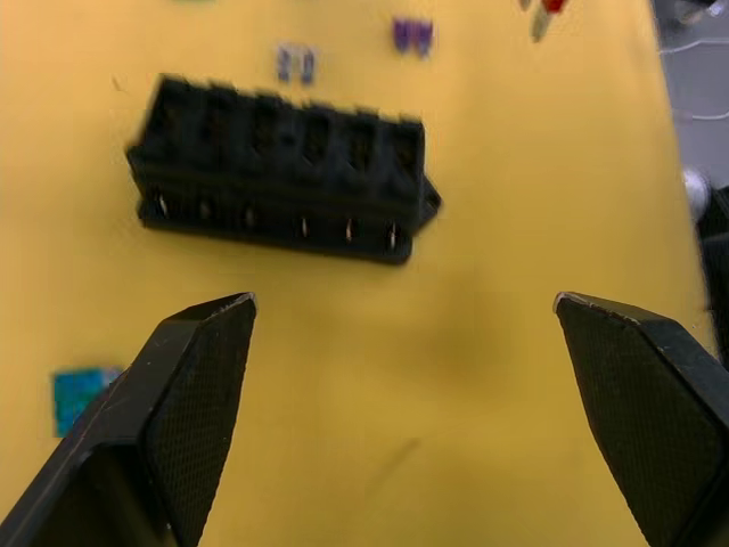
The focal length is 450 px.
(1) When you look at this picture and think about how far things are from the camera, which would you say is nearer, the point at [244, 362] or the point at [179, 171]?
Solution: point at [244, 362]
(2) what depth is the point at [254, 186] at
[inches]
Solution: 5.4
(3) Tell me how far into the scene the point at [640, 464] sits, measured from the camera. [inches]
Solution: 2.8
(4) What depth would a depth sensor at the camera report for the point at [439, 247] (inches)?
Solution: 6.5
